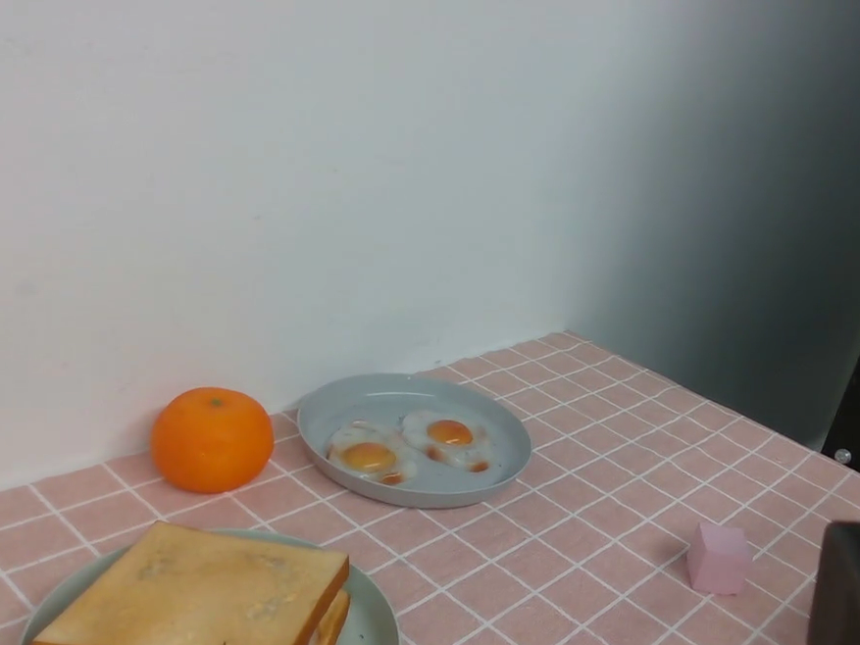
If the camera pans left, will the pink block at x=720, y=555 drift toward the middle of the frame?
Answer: no
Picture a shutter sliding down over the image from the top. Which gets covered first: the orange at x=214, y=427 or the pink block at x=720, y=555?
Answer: the orange
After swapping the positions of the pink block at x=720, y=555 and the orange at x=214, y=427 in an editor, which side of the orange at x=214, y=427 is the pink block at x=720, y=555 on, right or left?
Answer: left
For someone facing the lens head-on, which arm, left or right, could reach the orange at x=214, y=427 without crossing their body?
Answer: right
